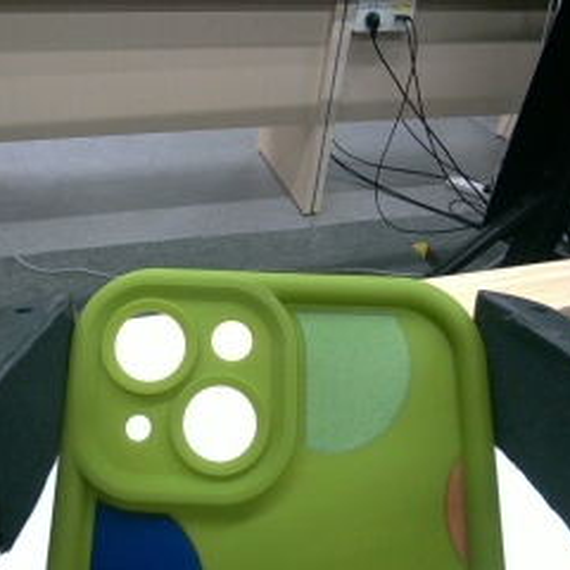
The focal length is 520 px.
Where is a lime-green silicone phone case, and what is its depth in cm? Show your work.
Position in the image: (347, 483)
Edge pixels: (64, 417), (489, 422)
Size in the image = sqrt((489 - 64)^2 + (422 - 417)^2) = 425 px
Actual size ≈ 7.3 cm
Depth = focal length * actual size / size in the image = 520 * 7.3 / 425 = 8.9 cm
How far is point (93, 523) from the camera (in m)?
0.087
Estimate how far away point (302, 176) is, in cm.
173.5
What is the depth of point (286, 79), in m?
1.473
